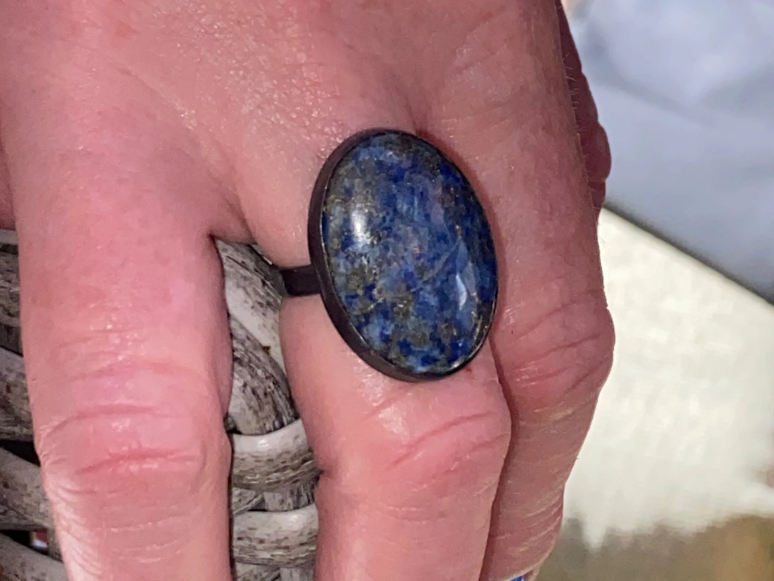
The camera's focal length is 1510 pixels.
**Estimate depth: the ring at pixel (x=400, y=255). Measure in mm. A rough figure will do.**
153 millimeters.

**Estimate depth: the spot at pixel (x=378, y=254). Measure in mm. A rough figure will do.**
152 millimeters.

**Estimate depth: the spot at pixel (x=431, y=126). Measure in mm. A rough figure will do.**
170 millimeters.

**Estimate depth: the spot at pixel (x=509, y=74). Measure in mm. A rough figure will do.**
175 millimeters.

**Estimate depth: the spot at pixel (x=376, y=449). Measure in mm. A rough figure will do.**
154 millimeters.

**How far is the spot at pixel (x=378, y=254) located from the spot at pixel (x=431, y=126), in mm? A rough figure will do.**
25 millimeters.

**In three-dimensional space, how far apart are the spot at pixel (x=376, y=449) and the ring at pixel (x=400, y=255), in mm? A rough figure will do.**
20 millimeters.

